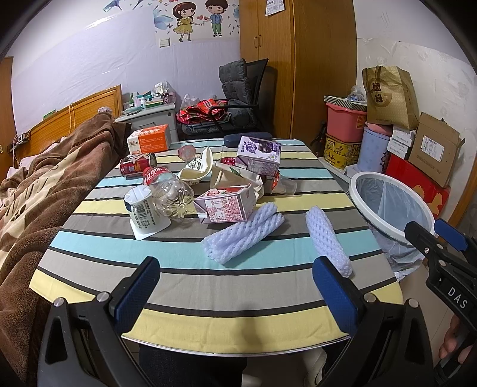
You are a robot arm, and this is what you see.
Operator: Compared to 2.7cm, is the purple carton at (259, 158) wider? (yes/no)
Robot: Yes
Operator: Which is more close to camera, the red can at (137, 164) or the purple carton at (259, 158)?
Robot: The purple carton is closer.
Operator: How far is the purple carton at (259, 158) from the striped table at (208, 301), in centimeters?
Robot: Looks like 21.1cm.
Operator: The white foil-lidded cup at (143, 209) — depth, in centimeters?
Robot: It's about 22.3cm away.
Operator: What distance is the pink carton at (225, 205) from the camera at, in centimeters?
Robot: Approximately 22.0cm.
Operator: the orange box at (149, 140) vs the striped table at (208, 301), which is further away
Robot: Probably the orange box.
